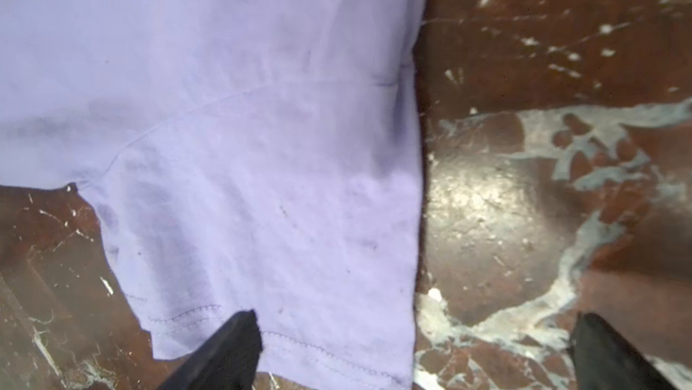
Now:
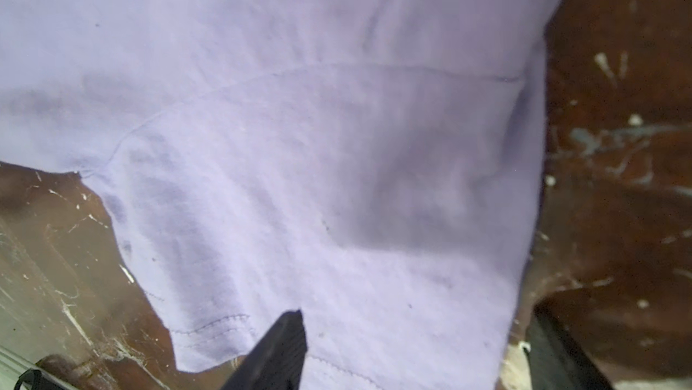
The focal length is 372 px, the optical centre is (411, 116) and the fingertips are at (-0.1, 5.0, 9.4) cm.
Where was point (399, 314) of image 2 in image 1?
[341, 280]
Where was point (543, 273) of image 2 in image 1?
[435, 228]
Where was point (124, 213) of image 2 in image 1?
[114, 218]
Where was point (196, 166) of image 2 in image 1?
[180, 171]
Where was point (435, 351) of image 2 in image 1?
[369, 308]
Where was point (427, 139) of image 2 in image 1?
[349, 133]
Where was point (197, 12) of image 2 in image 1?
[188, 49]
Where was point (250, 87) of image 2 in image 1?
[225, 103]
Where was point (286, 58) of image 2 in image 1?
[252, 80]
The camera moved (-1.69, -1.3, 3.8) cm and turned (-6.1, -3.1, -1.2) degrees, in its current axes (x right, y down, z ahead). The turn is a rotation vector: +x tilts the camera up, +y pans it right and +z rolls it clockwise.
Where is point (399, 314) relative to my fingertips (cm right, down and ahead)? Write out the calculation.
In image 1: (341, 280)
Lens distortion: small
With the camera's turn undone = (341, 280) rotated by (6.1, 3.1, 1.2) degrees = (361, 232)
Parallax in y = 232 − 314 = -82 px
Pixels from centre = 232 − 116 = 116 px
Depth = (focal length × move down − pixels from centre × move ahead) ÷ parallax = (372 × (-1.3) − 116 × 3.8) ÷ (-82) = (-483.6 − 440.8) ÷ (-82) = -924.4 ÷ (-82) = 11.3 cm
Right of the camera ≈ -0.4 cm
Down from the camera ≈ 5.6 cm
From the fingertips = (right, down, depth) − fingertips = (-0.4, 5.6, 11.3) − (-0.1, 5.0, 9.4) = (-0.3, 0.6, 1.9) cm
Would closing now pinch that exact spot? maybe
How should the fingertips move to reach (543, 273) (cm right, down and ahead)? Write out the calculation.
In image 1: (435, 228)
Lens distortion: small
With the camera's turn undone = (435, 228) rotated by (6.1, 3.1, 1.2) degrees = (453, 187)
Parallax in x = 453 − 543 = -90 px
Pixels from centre = 453 − 411 = 42 px
Depth = (focal length × move right − pixels from centre × move ahead) ÷ parallax = (372 × (-1.69) − 42 × 3.8) ÷ (-90) = (-628.68 − 159.6) ÷ (-90) = -788.28 ÷ (-90) = 8.8 cm
Right of the camera ≈ 3.1 cm
Down from the camera ≈ 3.5 cm
From the fingertips = (right, down, depth) − fingertips = (3.1, 3.5, 8.8) − (-0.1, 5.0, 9.4) = (3.2, -1.5, -0.6) cm
Would closing now pinch that exact spot? maybe
